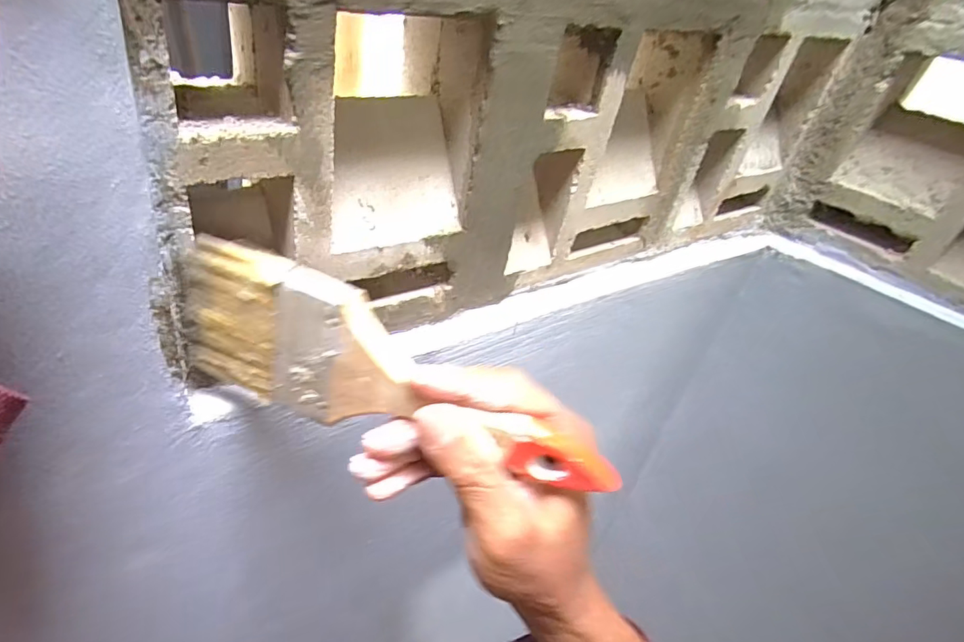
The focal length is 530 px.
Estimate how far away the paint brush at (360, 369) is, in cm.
23.1
